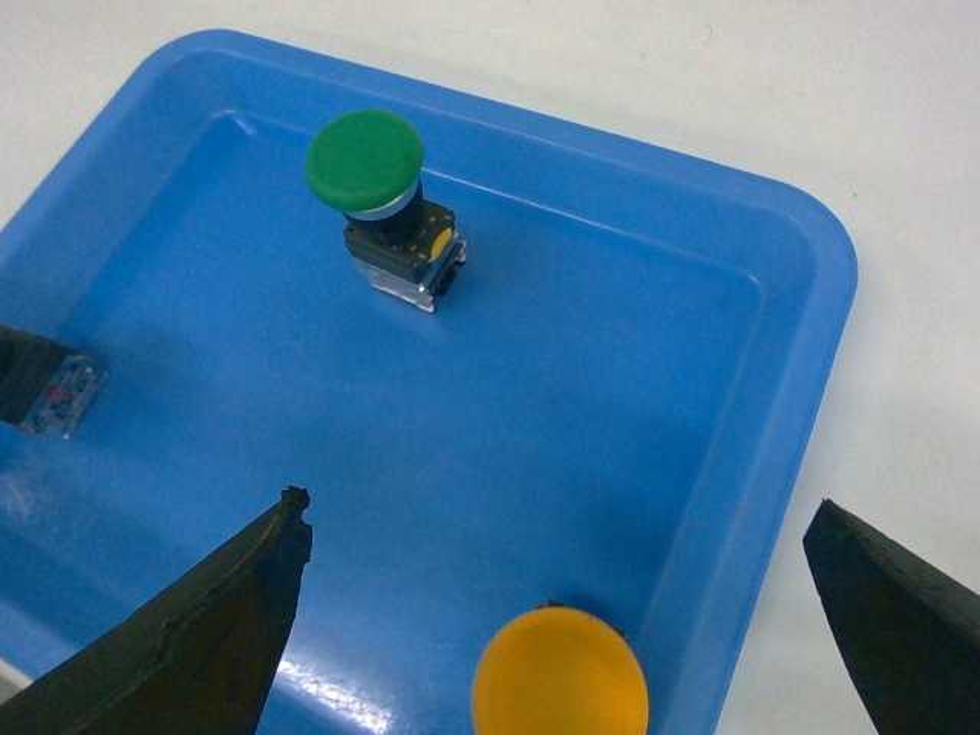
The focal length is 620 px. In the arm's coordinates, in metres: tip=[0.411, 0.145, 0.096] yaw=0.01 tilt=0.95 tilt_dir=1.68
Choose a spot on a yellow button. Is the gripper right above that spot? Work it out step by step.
Yellow button: at (556, 674)
Where the gripper would land: (580, 593)
Gap right in the image ≈ -0.004 m
Gap up in the image ≈ -0.024 m
Image right, in the arm's axes = (cos(yaw), sin(yaw)) = (cos(0.01), sin(0.01)) = (1.000, 0.010)
Image up, in the arm's axes = (-sin(yaw), cos(yaw)) = (-0.010, 1.000)
Move = gap right * image right + gap up * image up = -0.004 * (1.000, 0.010) + (-0.024) * (-0.010, 1.000) = (-0.004, -0.024) m
Goal = tip + move = (0.411, 0.145) + (-0.004, -0.024) = (0.407, 0.121) m
Distance to move = sqrt((-0.004)^2 + (-0.024)^2) = 0.024 m
Lined up (within 0.02 m)? 0.024 >= 0.02, so no
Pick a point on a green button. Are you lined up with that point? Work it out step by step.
Green button: at (365, 156)
Where the gripper would land: (580, 593)
Gap right in the image ≈ -0.061 m
Gap up in the image ≈ 0.124 m
Image right, in the arm's axes = (cos(yaw), sin(yaw)) = (cos(0.01), sin(0.01)) = (1.000, 0.010)
Image up, in the arm's axes = (-sin(yaw), cos(yaw)) = (-0.010, 1.000)
Move = gap right * image right + gap up * image up = -0.061 * (1.000, 0.010) + 0.124 * (-0.010, 1.000) = (-0.062, 0.123) m
Goal = tip + move = (0.411, 0.145) + (-0.062, 0.123) = (0.349, 0.268) m
Distance to move = sqrt((-0.062)^2 + 0.123^2) = 0.138 m
Lined up (within 0.02 m)? 0.138 >= 0.02, so no
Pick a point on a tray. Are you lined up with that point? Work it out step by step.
Tray: at (579, 435)
Where the gripper would land: (580, 593)
Gap right in the image ≈ 0.002 m
Gap up in the image ≈ 0.057 m
Image right, in the arm's axes = (cos(yaw), sin(yaw)) = (cos(0.01), sin(0.01)) = (1.000, 0.010)
Image up, in the arm's axes = (-sin(yaw), cos(yaw)) = (-0.010, 1.000)
Move = gap right * image right + gap up * image up = 0.002 * (1.000, 0.010) + 0.057 * (-0.010, 1.000) = (0.001, 0.057) m
Goal = tip + move = (0.411, 0.145) + (0.001, 0.057) = (0.412, 0.202) m
Distance to move = sqrt(0.001^2 + 0.057^2) = 0.057 m
Lined up (within 0.02 m)? 0.057 >= 0.02, so no
